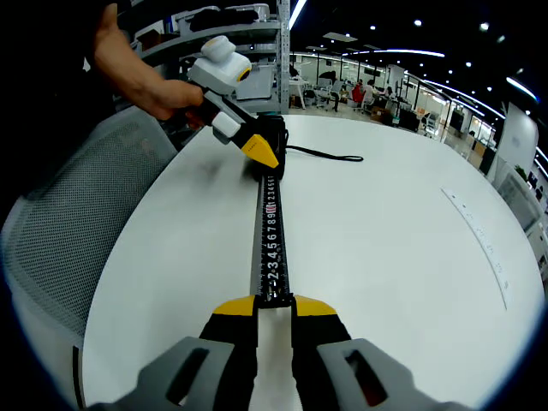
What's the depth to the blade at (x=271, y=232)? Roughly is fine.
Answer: 7 in
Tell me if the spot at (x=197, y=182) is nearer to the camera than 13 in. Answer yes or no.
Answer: yes
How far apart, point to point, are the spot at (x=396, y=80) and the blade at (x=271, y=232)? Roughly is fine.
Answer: 239 in
